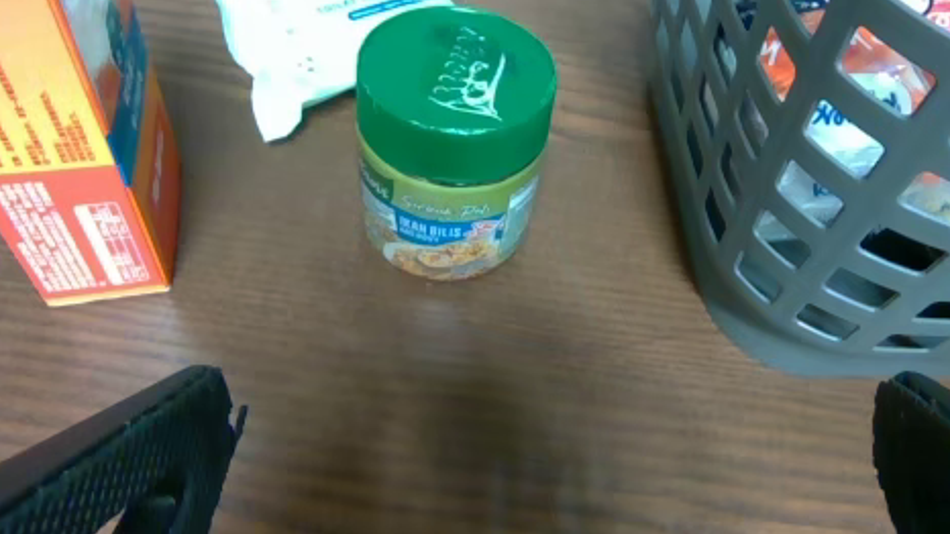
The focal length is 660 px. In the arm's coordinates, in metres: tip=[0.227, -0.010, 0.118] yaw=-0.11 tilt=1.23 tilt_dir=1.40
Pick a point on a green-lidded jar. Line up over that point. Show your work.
Green-lidded jar: at (455, 68)
Where the gripper would land: below the picture
Error right in the picture ≈ -0.024 m
Error up in the picture ≈ 0.132 m
Picture right, in the arm's axes = (cos(yaw), sin(yaw)) = (cos(-0.11), sin(-0.11)) = (0.994, -0.110)
Picture up, in the arm's axes = (-sin(yaw), cos(yaw)) = (0.110, 0.994)
Move = error right × picture right + error up × picture up = -0.024 × (0.994, -0.110) + 0.132 × (0.110, 0.994) = (-0.009, 0.134) m
New position = tip + move = (0.227, -0.010) + (-0.009, 0.134) = (0.218, 0.124) m
Distance to move = √((-0.009)² + 0.134²) = 0.134 m
Lined up already (within 0.02 m)? 0.134 ≥ 0.02, so no
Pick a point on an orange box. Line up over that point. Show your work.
Orange box: at (25, 72)
Where the gripper would land: below the picture
Error right in the picture ≈ -0.125 m
Error up in the picture ≈ 0.087 m
Picture right, in the arm's axes = (cos(yaw), sin(yaw)) = (cos(-0.11), sin(-0.11)) = (0.994, -0.110)
Picture up, in the arm's axes = (-sin(yaw), cos(yaw)) = (0.110, 0.994)
Move = error right × picture right + error up × picture up = -0.125 × (0.994, -0.110) + 0.087 × (0.110, 0.994) = (-0.115, 0.100) m
New position = tip + move = (0.227, -0.010) + (-0.115, 0.100) = (0.112, 0.090) m
Distance to move = √((-0.115)² + 0.100²) = 0.152 m
Lined up already (within 0.02 m)? 0.152 ≥ 0.02, so no
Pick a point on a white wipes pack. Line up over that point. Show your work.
White wipes pack: at (296, 25)
Where the gripper would land: below the picture
Error right in the picture ≈ -0.097 m
Error up in the picture ≈ 0.205 m
Picture right, in the arm's axes = (cos(yaw), sin(yaw)) = (cos(-0.11), sin(-0.11)) = (0.994, -0.110)
Picture up, in the arm's axes = (-sin(yaw), cos(yaw)) = (0.110, 0.994)
Move = error right × picture right + error up × picture up = -0.097 × (0.994, -0.110) + 0.205 × (0.110, 0.994) = (-0.074, 0.214) m
New position = tip + move = (0.227, -0.010) + (-0.074, 0.214) = (0.153, 0.204) m
Distance to move = √((-0.074)² + 0.214²) = 0.226 m
Lined up already (within 0.02 m)? 0.226 ≥ 0.02, so no
